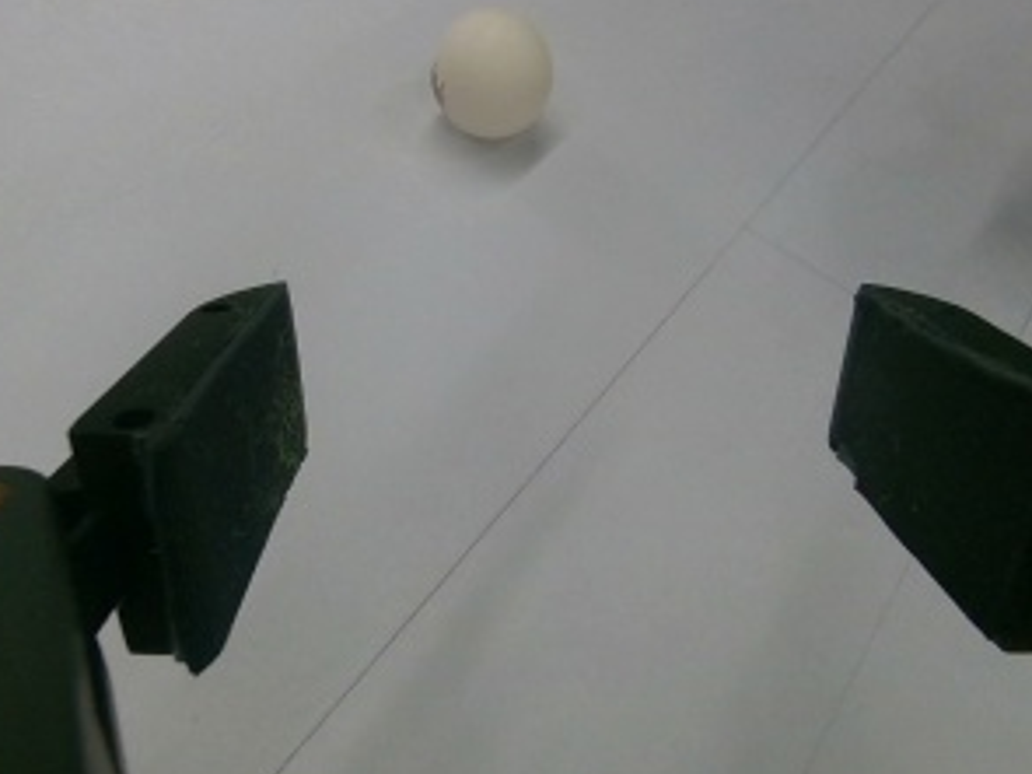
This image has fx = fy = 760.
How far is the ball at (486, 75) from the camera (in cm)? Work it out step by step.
Real size ~ 3.8 cm
Edge pixels: (432, 75), (550, 75)
Apparent size = 550 - 432 = 118 px
Distance from the camera = focal length * real size / apparent size = 760 * 3.8 / 118 = 24.5 cm
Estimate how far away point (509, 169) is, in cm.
25.8
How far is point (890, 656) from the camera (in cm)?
18.7
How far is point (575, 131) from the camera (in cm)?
27.1
